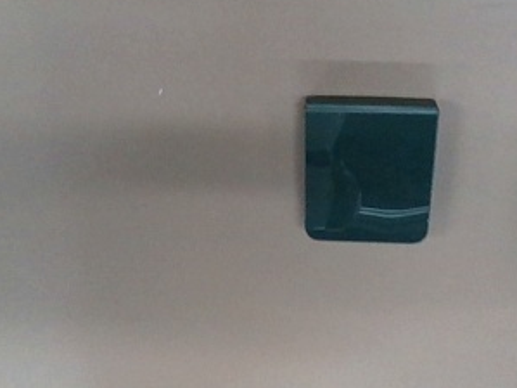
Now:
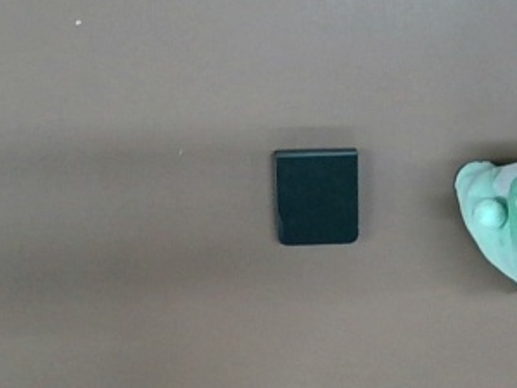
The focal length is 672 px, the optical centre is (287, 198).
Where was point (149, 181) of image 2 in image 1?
[115, 131]
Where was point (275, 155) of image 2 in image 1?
[307, 103]
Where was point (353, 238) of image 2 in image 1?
[420, 235]
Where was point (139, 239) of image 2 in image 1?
[105, 212]
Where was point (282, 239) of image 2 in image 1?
[313, 231]
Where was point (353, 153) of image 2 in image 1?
[431, 110]
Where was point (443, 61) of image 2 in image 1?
out of view
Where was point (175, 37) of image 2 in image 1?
out of view
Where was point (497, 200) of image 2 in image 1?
out of view
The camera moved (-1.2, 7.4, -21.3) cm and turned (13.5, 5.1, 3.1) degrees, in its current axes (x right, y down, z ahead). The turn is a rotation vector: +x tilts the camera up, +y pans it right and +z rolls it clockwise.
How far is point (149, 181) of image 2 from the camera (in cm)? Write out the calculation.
In image 1: (115, 131)
Lens distortion: small
With the camera's turn undone = (115, 131) rotated by (-13.5, -5.1, -3.1) degrees = (49, 302)
Parallax in y = 302 − 181 = 121 px
Pixels from centre = 302 − 198 = 104 px
Depth = (focal length × move down − pixels from centre × move ahead) / parallax = (672 × 7.4 − 104 × (-21.3)) / 121 = (4972.8 − (-2215.2)) / 121 = 7188 / 121 = 59.4 cm
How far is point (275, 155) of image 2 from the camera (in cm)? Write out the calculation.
In image 1: (307, 103)
Lens distortion: small
With the camera's turn undone = (307, 103) rotated by (-13.5, -5.1, -3.1) degrees = (246, 263)
Parallax in y = 263 − 155 = 108 px
Pixels from centre = 263 − 198 = 65 px
Depth = (focal length × move down − pixels from centre × move ahead) / parallax = (672 × 7.4 − 65 × (-21.3)) / 108 = (4972.8 − (-1384.5)) / 108 = 6357.3 / 108 = 58.9 cm
